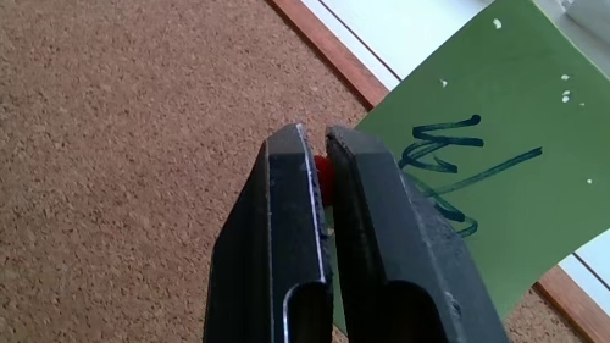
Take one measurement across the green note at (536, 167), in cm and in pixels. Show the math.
Physical span ≈ 5.3 cm
Edges: (442, 45), (591, 238)
Apparent span = sqrt((591 - 442)^2 + (238 - 45)^2) = 244 px
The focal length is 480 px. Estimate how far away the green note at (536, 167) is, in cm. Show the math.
Distance from the camera = focal length * physical span / apparent span = 480 * 5.3 / 244 = 10.4 cm
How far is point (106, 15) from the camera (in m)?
0.23
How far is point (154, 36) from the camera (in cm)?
22.5
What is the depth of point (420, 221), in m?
0.07
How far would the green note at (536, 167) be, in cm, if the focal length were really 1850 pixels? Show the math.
Distance from the camera = focal length * physical span / apparent span = 1850 * 5.3 / 244 = 40.2 cm
